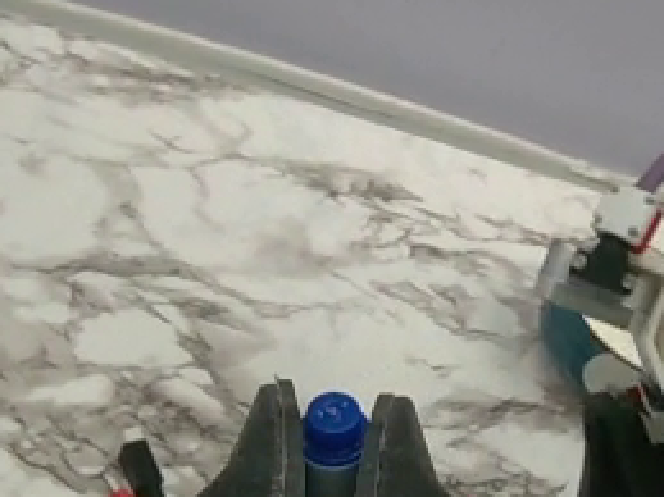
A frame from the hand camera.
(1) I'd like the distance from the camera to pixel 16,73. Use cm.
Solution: 63.7 centimeters.
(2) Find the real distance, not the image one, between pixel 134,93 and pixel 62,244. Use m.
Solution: 0.150 meters.
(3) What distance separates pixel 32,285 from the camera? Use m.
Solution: 0.522 meters.
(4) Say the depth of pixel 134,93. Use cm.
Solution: 66.1 centimeters.
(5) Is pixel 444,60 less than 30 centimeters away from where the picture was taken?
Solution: No.
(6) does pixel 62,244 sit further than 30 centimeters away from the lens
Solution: Yes.
